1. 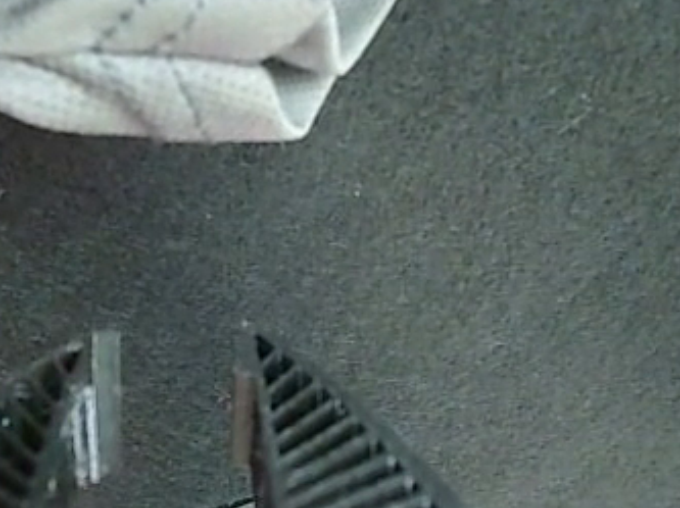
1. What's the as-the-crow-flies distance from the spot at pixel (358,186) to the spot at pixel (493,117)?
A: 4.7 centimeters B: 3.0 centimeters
B
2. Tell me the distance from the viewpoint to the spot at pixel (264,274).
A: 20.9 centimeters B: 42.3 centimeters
A
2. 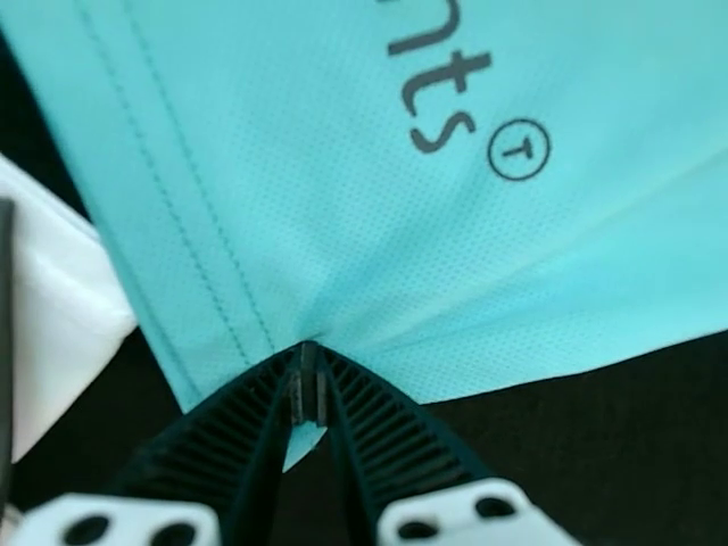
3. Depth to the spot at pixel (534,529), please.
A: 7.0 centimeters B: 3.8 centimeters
A
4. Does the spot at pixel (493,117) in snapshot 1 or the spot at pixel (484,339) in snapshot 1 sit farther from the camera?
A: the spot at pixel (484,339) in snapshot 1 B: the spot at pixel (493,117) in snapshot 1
A
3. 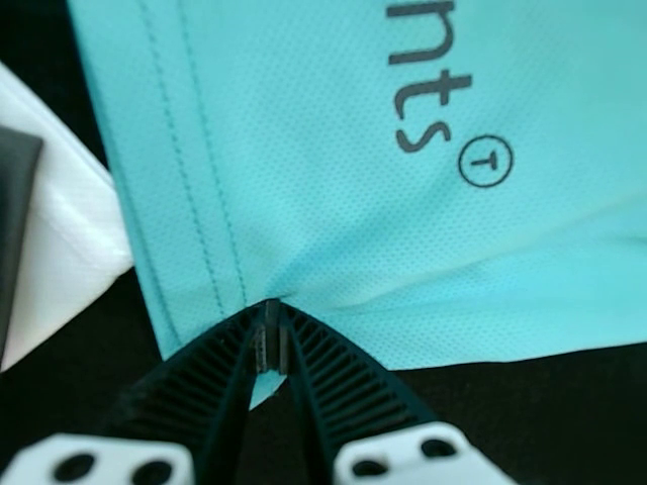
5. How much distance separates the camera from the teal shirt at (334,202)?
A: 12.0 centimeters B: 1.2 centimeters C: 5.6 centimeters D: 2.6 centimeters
A
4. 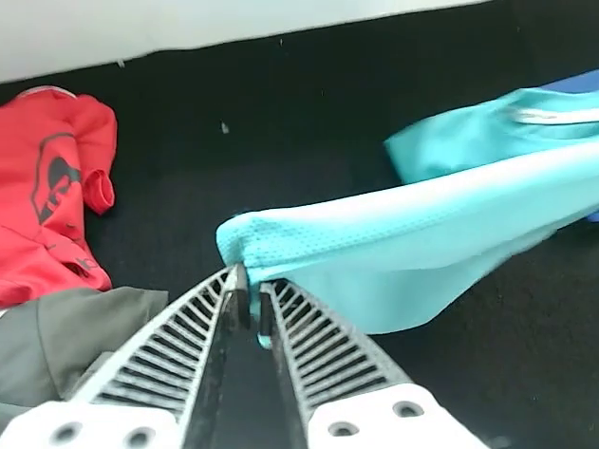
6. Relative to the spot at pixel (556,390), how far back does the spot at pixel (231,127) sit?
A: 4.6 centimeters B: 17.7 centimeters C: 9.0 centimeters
B
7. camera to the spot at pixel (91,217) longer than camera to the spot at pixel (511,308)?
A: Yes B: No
A
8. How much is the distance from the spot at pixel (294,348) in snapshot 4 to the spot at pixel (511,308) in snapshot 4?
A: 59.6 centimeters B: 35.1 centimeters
B
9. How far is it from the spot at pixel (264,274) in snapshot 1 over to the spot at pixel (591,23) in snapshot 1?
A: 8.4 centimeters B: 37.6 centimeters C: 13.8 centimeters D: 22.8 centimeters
A
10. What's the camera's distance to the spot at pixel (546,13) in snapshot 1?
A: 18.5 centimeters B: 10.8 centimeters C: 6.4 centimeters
A
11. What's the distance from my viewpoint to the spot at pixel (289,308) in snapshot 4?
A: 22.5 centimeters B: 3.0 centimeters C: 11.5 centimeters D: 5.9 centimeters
C
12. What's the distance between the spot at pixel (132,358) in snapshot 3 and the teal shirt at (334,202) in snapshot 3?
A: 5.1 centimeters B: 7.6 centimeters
B
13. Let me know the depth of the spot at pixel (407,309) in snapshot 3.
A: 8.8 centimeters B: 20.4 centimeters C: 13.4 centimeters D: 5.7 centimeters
C
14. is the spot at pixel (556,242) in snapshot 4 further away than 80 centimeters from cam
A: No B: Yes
A
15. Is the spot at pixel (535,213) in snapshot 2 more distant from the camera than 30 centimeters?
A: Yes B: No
B
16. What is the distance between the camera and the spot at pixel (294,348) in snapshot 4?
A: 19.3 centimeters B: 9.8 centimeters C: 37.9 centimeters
B
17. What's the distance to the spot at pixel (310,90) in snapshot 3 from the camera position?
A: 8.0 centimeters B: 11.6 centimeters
B
